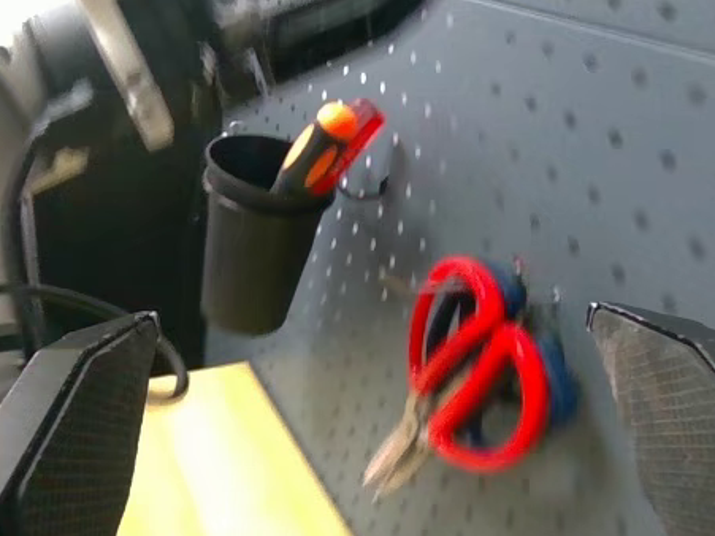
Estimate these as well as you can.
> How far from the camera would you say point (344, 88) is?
0.429 m.
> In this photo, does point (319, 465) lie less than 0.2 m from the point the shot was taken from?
No.
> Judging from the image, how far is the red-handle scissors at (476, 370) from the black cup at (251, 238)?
0.162 m.
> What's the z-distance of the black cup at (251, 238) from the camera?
0.372 m.
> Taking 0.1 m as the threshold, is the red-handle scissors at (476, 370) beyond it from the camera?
Yes.
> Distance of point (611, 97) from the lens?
0.252 m.
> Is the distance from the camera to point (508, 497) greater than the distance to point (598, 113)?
Yes.
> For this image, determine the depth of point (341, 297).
0.459 m.
